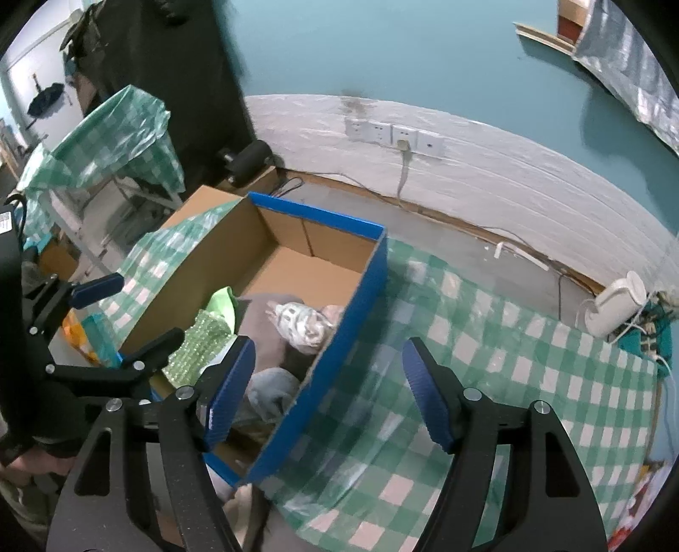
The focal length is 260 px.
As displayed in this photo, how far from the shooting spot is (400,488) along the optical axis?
8.51 inches

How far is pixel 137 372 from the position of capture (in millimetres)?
110

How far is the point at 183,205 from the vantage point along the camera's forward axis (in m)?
0.555

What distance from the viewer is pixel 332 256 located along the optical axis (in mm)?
392

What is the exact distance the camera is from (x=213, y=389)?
77 mm

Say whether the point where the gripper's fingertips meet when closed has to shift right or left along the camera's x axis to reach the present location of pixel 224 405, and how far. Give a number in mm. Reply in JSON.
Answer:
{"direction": "left", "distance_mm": 37}

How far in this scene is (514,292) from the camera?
27.49 inches

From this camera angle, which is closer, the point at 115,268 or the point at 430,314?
the point at 430,314

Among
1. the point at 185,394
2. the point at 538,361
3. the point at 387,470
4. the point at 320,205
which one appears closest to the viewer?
the point at 185,394

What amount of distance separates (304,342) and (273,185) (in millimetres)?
1024

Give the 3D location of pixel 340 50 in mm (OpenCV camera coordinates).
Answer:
(36, -665, 563)

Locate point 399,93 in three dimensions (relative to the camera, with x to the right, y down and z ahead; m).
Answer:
(0.206, -0.525, 0.604)

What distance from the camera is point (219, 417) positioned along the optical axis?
0.237 feet

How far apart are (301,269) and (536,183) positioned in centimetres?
71.5

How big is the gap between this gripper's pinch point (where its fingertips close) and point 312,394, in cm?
13.5

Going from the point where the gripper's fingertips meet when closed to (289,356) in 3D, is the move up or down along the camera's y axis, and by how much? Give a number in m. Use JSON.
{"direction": "down", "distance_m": 0.058}

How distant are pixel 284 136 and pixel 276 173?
17.4 centimetres

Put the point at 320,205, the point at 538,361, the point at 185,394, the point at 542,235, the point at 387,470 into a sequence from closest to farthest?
the point at 185,394, the point at 387,470, the point at 538,361, the point at 542,235, the point at 320,205

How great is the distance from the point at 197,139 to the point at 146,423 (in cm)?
105.7

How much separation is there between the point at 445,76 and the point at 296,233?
58.6 centimetres

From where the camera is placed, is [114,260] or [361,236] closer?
[361,236]

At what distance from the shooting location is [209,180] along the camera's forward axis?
38.63 inches

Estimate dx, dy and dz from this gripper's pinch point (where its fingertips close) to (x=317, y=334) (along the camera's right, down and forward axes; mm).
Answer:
(-11, 17, 103)

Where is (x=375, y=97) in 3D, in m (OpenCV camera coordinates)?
(0.143, -0.540, 0.654)

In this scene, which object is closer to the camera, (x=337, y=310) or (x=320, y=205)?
(x=337, y=310)

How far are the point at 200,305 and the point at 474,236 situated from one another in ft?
2.884

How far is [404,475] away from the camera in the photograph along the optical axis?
0.740 feet
